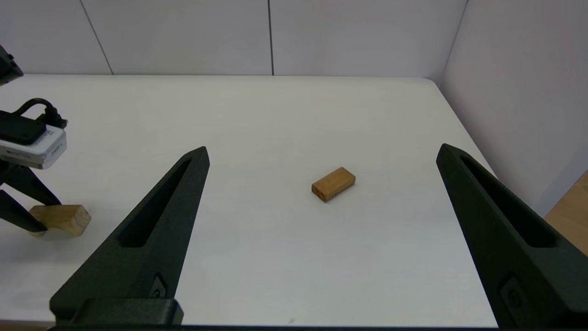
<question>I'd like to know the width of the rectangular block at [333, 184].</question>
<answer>1.3in</answer>
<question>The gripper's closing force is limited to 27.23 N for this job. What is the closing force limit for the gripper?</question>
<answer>The closing force limit is 27.23 N.</answer>
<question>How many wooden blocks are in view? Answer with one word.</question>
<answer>Two</answer>
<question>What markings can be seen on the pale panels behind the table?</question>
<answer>The panels are plain apart from thin dark lines running up them like seams.</answer>
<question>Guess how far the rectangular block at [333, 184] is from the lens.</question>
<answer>17.0in</answer>
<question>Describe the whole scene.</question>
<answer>A white tabletop stands in front of pale grey panels, with a small brown wooden block lying near its middle. Two black gripper fingers reach in from the bottom of the view. At the left edge, part of another dark gripper is at a second, lighter wooden block.</answer>
